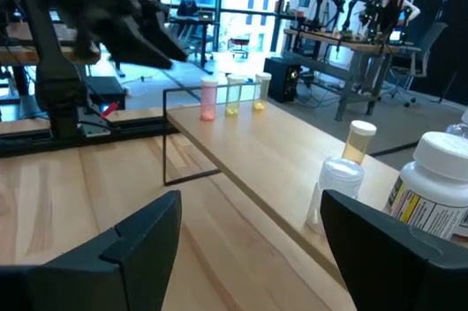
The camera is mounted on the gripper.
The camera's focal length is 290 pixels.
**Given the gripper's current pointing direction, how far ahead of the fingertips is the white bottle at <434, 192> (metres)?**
To be level with the white bottle at <434, 192>, the gripper must still advance 0.077 metres.

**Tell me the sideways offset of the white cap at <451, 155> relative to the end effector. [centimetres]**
Lining my fingers up with the white cap at <451, 155> takes a sideways move of 13.3 centimetres right.

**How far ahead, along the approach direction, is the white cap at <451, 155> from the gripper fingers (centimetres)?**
Projected onto the approach axis, the distance from the fingertips to the white cap at <451, 155> comes to 7.8 centimetres.

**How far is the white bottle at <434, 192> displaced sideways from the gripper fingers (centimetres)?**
To line the gripper up with the white bottle at <434, 192>, it needs to move 12.7 centimetres right.

